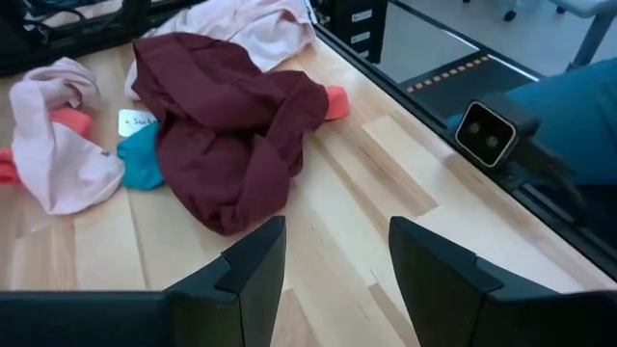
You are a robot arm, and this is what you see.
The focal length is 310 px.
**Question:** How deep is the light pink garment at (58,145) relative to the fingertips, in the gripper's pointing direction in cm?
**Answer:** approx. 16.3 centimetres

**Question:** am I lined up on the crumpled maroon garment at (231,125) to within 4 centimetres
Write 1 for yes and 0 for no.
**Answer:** 0

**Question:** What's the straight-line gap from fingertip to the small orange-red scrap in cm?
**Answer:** approx. 21.9 centimetres

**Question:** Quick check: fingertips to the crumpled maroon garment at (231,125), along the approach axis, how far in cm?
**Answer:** approx. 17.6 centimetres

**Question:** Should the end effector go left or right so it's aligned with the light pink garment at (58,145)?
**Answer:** left

